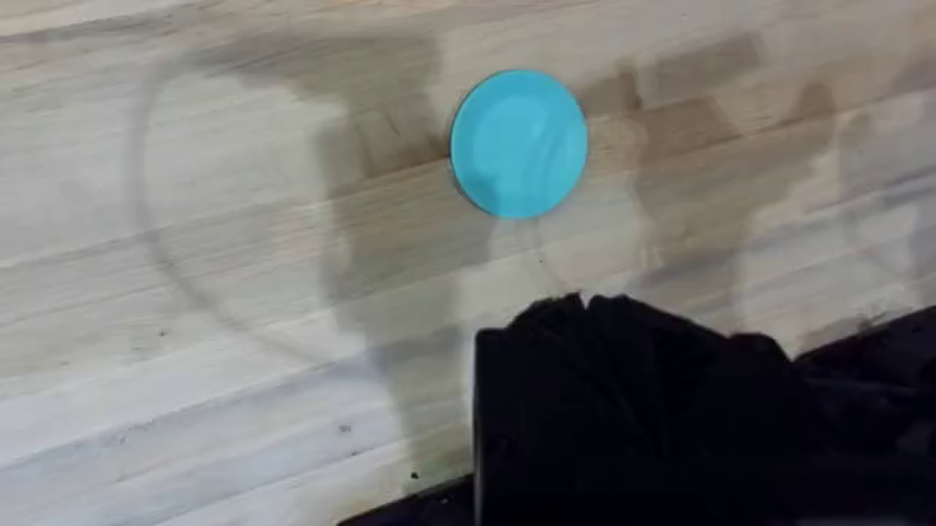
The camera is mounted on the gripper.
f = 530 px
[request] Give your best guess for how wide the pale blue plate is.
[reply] 11.4 cm.
